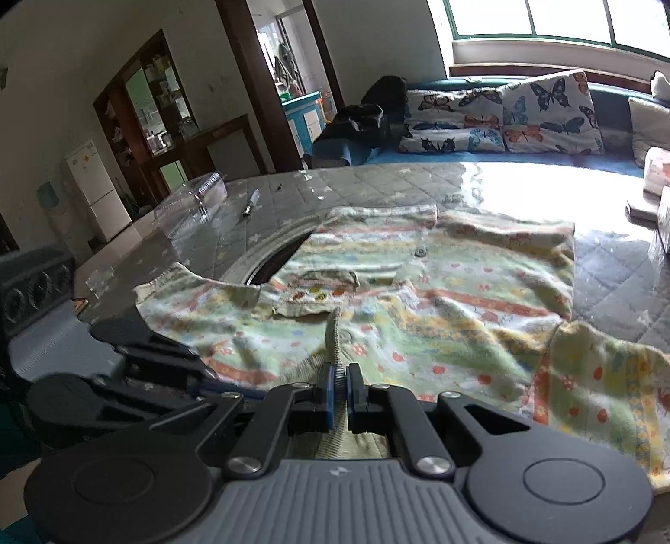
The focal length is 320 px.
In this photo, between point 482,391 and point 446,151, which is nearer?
point 482,391

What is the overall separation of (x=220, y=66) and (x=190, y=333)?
290.0cm

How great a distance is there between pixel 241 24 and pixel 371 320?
2953 mm

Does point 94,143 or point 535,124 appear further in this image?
point 94,143

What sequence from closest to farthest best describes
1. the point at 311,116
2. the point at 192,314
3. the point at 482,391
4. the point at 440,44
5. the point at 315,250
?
the point at 482,391 → the point at 192,314 → the point at 315,250 → the point at 440,44 → the point at 311,116

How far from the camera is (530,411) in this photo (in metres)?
0.164

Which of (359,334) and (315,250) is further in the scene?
(315,250)

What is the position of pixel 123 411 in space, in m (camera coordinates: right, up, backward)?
(-0.104, -0.066, -0.122)

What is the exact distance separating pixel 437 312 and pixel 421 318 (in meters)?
0.015

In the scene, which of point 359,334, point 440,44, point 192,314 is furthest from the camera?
point 440,44

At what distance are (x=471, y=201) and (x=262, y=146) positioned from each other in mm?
2685

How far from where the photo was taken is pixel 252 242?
49.4 centimetres

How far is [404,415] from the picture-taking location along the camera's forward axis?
0.255 ft

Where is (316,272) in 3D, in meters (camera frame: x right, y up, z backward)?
(-0.021, 0.000, -0.363)

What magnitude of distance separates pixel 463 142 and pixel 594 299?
1.535 m

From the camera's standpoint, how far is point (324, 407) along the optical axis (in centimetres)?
9.6

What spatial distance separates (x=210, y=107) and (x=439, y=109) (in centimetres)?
217.4

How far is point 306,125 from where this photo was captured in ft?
11.083

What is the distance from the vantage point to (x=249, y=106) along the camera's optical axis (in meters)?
2.503

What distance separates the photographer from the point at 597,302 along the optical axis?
0.218 m

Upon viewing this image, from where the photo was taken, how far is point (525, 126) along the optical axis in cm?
139.9

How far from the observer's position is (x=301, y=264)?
0.396 m

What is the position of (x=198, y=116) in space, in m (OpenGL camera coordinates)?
(-1.365, 1.588, -2.778)
